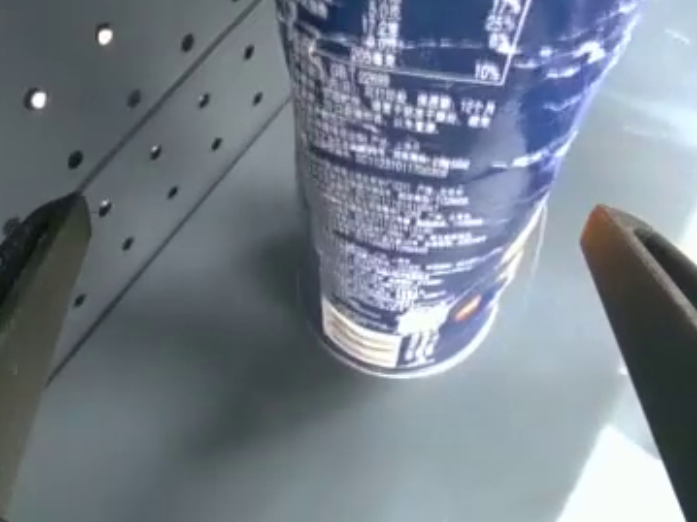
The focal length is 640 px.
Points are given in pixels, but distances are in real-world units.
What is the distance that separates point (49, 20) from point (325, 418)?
0.139 m

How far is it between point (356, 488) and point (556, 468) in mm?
61

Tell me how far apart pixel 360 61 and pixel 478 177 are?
0.108 feet

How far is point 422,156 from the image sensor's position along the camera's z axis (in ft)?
0.383

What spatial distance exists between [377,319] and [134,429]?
9.4 cm

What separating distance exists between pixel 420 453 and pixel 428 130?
122 mm

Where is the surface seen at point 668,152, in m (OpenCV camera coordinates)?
(0.126, -0.043, 0.264)

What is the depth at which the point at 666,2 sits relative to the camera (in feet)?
0.992

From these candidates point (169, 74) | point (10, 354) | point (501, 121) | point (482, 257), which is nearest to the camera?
point (10, 354)

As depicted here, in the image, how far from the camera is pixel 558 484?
0.650 feet

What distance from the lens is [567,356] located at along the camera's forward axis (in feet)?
0.713

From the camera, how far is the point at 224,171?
241 millimetres

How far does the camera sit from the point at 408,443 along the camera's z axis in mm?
203

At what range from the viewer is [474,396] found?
210 millimetres

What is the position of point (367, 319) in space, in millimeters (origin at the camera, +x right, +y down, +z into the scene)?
(5, 15, 168)

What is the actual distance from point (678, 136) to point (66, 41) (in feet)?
0.760

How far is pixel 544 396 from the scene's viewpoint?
0.210m

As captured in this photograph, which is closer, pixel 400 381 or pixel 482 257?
pixel 482 257

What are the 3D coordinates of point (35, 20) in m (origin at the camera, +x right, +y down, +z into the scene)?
(-0.071, -0.055, 0.139)

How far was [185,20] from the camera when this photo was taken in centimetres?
17.9

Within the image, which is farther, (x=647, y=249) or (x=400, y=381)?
(x=400, y=381)

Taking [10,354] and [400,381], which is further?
[400,381]

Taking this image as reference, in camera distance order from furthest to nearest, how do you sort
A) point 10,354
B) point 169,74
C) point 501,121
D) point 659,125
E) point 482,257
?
point 659,125
point 169,74
point 482,257
point 501,121
point 10,354
